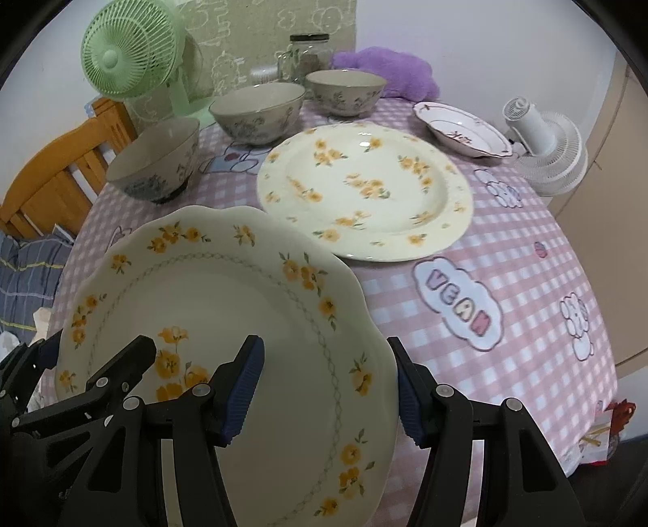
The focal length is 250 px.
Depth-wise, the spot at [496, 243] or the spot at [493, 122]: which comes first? the spot at [496, 243]
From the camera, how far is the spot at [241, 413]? 7.6 centimetres
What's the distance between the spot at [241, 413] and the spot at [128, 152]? 33.0 centimetres
